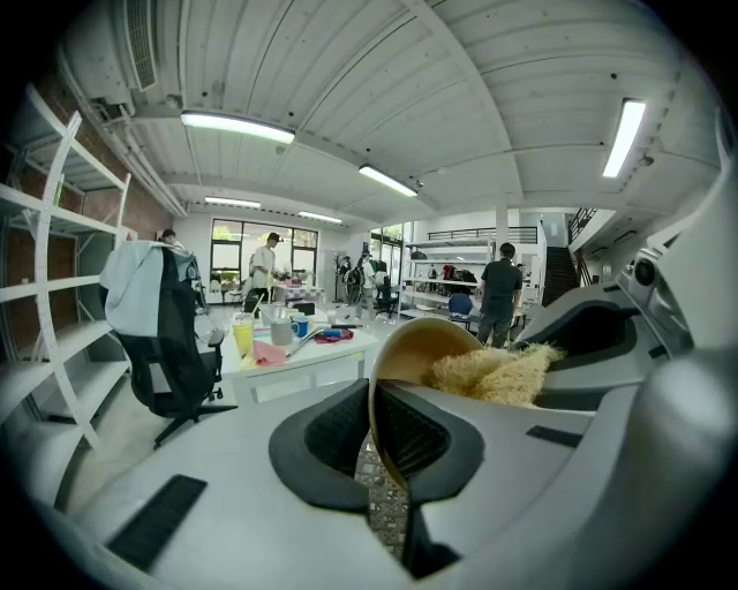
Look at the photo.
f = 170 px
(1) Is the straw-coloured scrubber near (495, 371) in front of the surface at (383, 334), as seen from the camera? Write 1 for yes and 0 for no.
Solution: 1
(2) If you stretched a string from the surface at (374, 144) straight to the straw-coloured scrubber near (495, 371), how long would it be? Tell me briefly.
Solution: 286 centimetres or so.
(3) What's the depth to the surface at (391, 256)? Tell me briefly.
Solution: About 556 centimetres.
